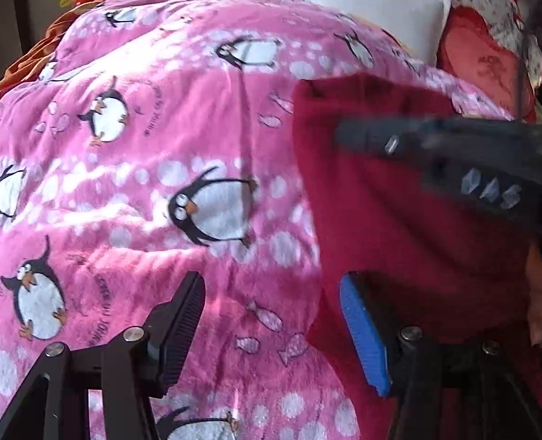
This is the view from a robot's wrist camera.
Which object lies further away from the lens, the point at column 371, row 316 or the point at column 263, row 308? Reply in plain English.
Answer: Ranking the point at column 371, row 316 and the point at column 263, row 308 by depth, the farther comes out as the point at column 263, row 308.
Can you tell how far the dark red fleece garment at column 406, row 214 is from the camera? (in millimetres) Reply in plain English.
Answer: Along the camera's viewing axis, the dark red fleece garment at column 406, row 214 is 141 mm out.
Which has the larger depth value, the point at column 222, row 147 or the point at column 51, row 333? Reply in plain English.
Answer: For the point at column 222, row 147 versus the point at column 51, row 333, the deeper object is the point at column 222, row 147.
